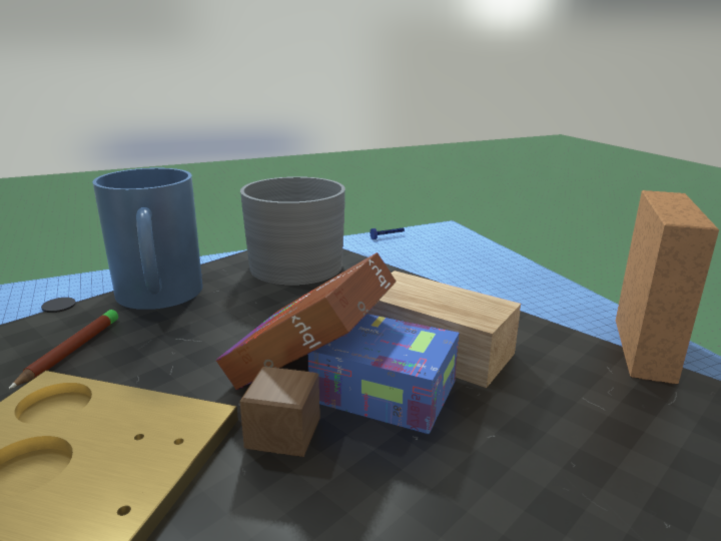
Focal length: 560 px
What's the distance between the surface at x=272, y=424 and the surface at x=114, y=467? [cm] 8 cm
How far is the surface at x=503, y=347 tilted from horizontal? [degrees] 90°
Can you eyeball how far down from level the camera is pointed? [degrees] 23°
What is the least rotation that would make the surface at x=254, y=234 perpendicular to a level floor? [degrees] 3°
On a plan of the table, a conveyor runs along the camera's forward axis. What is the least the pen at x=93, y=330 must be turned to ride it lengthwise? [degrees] 13°
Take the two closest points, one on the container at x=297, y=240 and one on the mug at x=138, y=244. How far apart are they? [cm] 4 cm
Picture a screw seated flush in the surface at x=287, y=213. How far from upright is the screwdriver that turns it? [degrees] 89°
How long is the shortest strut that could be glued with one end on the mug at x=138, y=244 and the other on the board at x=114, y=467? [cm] 9 cm
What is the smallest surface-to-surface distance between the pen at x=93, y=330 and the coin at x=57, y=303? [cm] 4 cm
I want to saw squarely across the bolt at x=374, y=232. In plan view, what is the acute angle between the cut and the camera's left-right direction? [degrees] 66°
